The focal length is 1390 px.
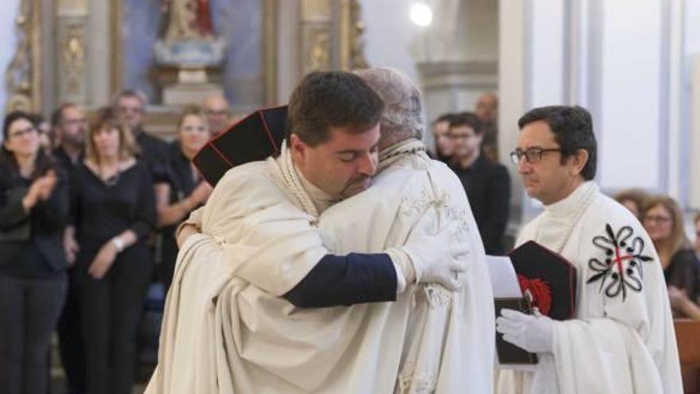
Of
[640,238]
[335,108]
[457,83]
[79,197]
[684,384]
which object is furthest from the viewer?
[457,83]

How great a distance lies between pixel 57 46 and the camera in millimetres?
12977

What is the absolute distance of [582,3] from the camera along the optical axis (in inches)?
312

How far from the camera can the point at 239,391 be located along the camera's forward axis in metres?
2.92

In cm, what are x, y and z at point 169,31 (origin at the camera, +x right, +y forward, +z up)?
(-174, 1341, 159)

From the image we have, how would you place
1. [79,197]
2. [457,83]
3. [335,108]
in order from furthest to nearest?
[457,83] > [79,197] > [335,108]

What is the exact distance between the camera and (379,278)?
9.11ft

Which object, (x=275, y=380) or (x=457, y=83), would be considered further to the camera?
(x=457, y=83)

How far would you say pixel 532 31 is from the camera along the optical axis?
8.10 meters

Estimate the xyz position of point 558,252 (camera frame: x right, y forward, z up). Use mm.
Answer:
(594, 3975, -159)

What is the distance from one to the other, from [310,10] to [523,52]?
5.29m

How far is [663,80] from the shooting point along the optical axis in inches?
305

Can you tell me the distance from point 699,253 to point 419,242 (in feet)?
13.5

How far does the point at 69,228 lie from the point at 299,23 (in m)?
5.96

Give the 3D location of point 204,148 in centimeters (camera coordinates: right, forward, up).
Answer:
(-33, 319, 11)

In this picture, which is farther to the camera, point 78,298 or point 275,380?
point 78,298

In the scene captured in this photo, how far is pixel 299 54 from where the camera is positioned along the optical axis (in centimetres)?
1320

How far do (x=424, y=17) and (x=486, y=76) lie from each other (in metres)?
0.96

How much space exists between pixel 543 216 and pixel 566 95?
3977 mm

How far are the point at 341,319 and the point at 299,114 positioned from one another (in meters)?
0.43

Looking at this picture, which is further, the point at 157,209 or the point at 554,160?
the point at 157,209

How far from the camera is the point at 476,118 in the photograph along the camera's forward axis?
8.36 m

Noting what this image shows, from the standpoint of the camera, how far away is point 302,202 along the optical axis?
2.96 meters
